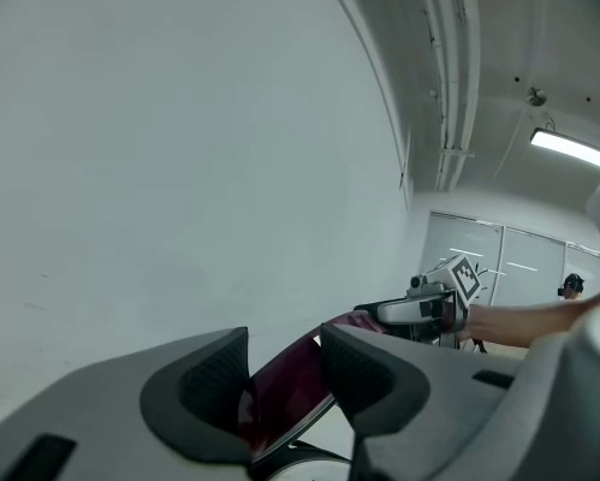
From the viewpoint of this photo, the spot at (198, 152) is 21 centimetres away.
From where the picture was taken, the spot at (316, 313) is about 60 centimetres away.
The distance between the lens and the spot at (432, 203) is 242 centimetres.
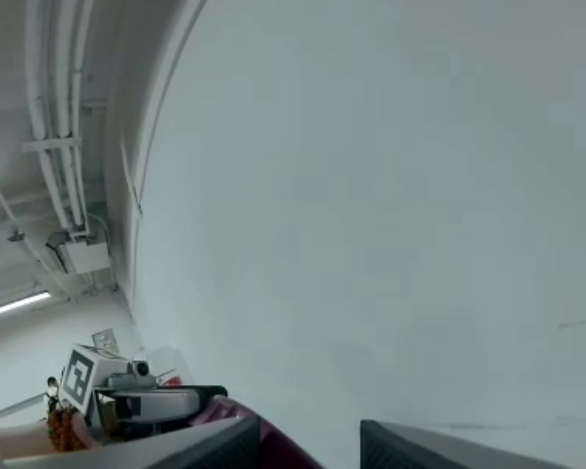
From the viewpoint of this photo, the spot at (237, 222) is 51 centimetres away.
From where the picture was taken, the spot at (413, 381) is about 23 centimetres away.
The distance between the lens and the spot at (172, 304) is 108 centimetres.
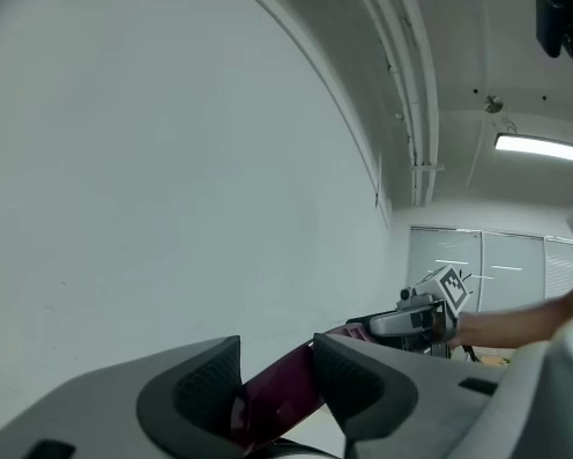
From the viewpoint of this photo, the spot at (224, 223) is 35 centimetres away.
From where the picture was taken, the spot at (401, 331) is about 18 centimetres away.
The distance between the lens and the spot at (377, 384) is 4 centimetres.
